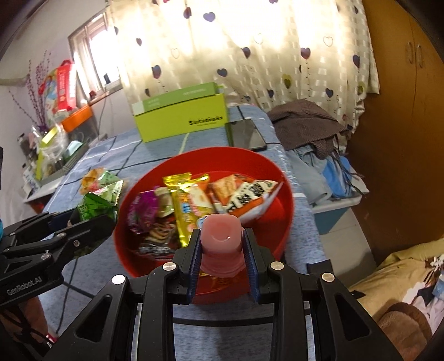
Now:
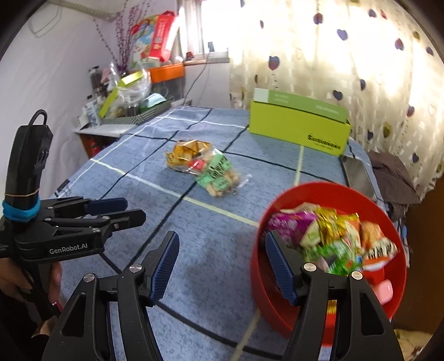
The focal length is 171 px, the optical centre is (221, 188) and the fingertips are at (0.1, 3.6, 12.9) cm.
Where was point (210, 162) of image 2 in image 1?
[100, 180]
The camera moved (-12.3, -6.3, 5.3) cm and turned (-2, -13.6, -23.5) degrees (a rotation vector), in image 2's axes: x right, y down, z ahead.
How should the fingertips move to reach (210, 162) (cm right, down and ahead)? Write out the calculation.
In image 1: (100, 180)
Lens distortion: too large to triangulate
Depth by eye ≈ 26.5 cm
Right of the camera ≈ -1.7 cm
Down from the camera ≈ -4.2 cm
From the fingertips = (right, down, depth) - fingertips = (-1.7, -4.2, 26.5) - (0.1, 3.6, 12.9) = (-1.8, -7.8, 13.6) cm
Would closing now pinch that exact spot? no
